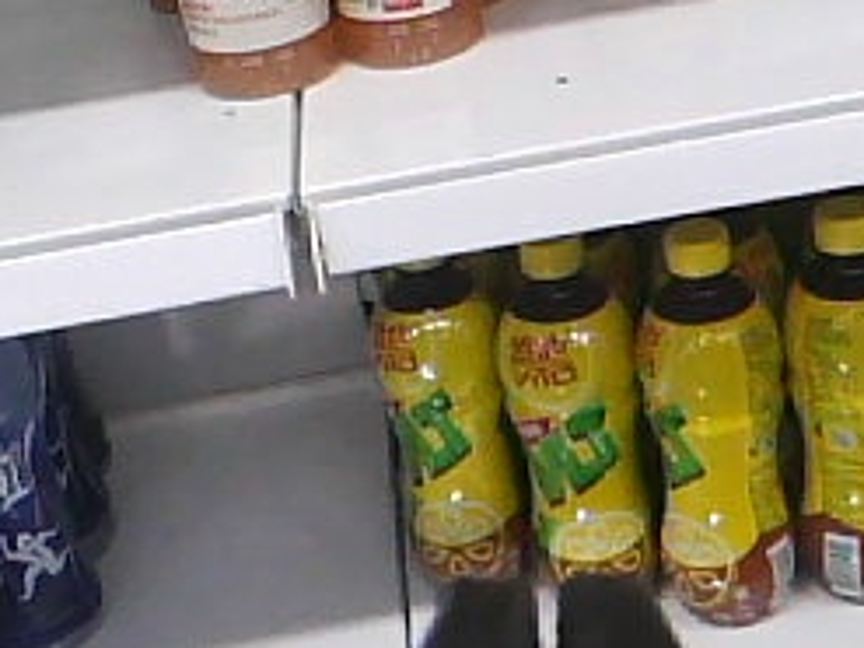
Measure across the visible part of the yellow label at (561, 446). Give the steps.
Real span ~ 5.5 cm
Edge pixels: (521, 451), (636, 438)
Apparent span = sqrt((636 - 521)**2 + (451 - 438)**2) = 116 px
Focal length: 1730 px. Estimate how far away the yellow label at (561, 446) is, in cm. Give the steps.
Depth = focal length * real span / apparent span = 1730 * 5.5 / 116 = 82.0 cm
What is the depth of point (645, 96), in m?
0.696
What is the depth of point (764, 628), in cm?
84.5
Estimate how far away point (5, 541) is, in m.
0.875
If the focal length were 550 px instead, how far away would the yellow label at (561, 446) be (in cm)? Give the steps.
Depth = focal length * real span / apparent span = 550 * 5.5 / 116 = 26.1 cm
